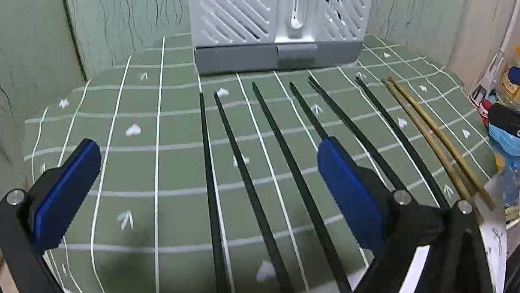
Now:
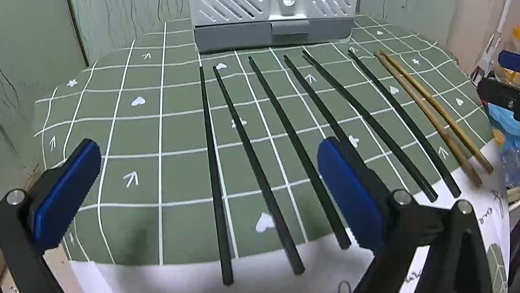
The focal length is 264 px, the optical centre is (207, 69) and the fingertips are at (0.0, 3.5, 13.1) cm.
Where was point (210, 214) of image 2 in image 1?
[209, 260]
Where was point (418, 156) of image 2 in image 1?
[423, 195]
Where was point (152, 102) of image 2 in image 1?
[148, 131]
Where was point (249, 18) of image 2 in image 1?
[254, 40]
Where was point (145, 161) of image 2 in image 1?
[140, 200]
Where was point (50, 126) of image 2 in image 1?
[40, 151]
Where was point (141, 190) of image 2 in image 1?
[136, 232]
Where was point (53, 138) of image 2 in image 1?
[43, 165]
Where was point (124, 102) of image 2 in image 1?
[118, 130]
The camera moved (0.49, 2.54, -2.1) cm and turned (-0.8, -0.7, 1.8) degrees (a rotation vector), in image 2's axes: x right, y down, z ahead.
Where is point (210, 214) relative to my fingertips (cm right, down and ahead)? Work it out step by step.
Match in image 1: (209, 260)
Lens distortion: too large to triangulate
Estimated depth ≈ 16.7 cm
Right of the camera ≈ 0.2 cm
Down from the camera ≈ 10.2 cm
Offset = (right, down, depth) - fingertips = (0.2, 10.2, 16.7) - (0.0, 3.5, 13.1) = (0.2, 6.7, 3.6) cm
Between the fingers? no
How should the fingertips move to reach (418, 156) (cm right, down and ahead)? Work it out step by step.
Match in image 1: (423, 195)
Lens distortion: too large to triangulate
Estimated depth ≈ 17.6 cm
Right of the camera ≈ 19.5 cm
Down from the camera ≈ 8.0 cm
Offset = (right, down, depth) - fingertips = (19.5, 8.0, 17.6) - (0.0, 3.5, 13.1) = (19.5, 4.5, 4.5) cm
Between the fingers? no
